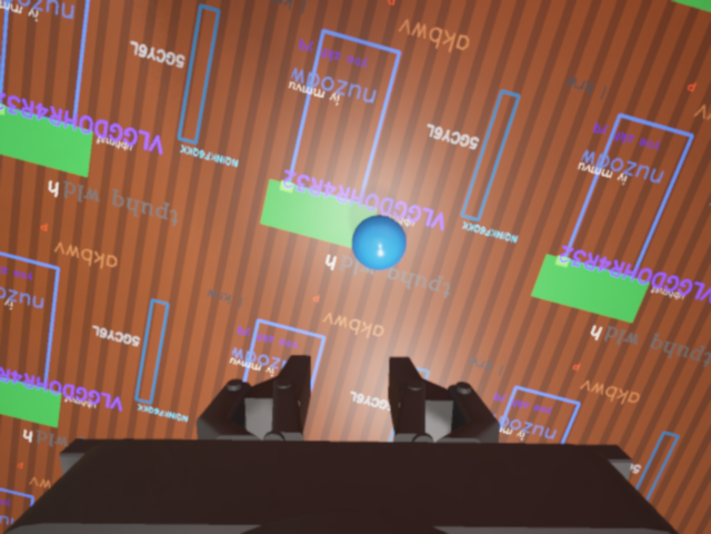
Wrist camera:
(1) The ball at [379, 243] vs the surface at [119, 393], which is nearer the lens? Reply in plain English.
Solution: Should be the ball at [379, 243].
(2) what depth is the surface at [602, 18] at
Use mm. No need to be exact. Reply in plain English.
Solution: It's 264 millimetres away.
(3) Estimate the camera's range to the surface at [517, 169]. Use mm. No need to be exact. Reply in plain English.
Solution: 285 millimetres or so.
